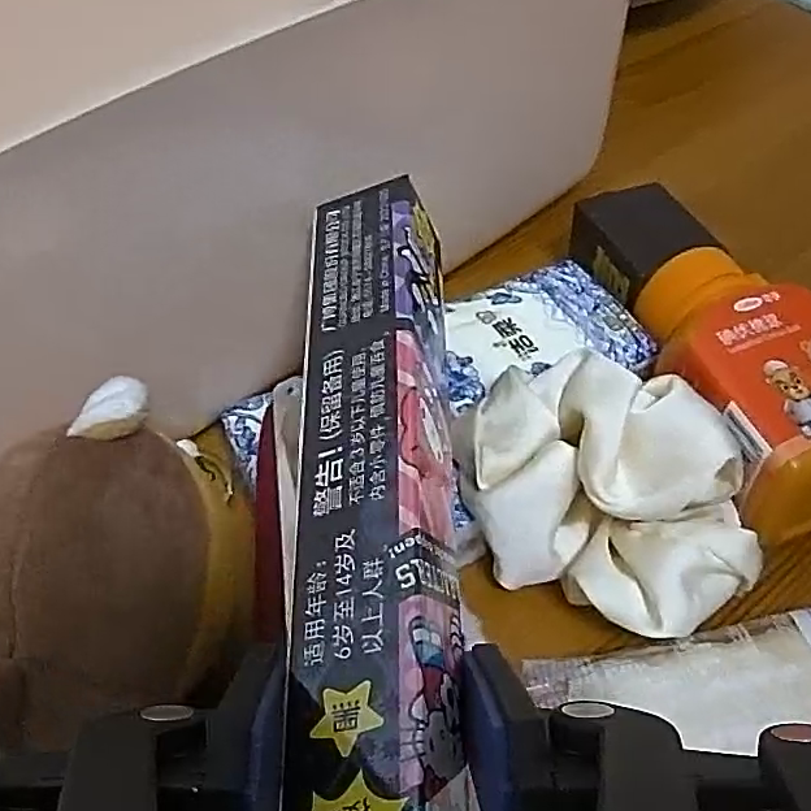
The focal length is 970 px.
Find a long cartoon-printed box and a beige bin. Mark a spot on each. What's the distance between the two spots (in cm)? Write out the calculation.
Long cartoon-printed box: at (377, 809), depth ≈ 11.7 cm
Beige bin: at (24, 146), depth ≈ 16.3 cm
Offset across the image ≈ 11.9 cm
Depth offset = 16.3 − 11.7 = 4.6 cm
Distance = √(offset across the image² + depth offset²) = √(11.9² + 4.6²) = 12.8 cm
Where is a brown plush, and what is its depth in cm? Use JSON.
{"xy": [95, 562], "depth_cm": 17.1}
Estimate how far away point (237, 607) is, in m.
0.19
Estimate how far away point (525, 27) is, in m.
0.24
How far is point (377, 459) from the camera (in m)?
0.16
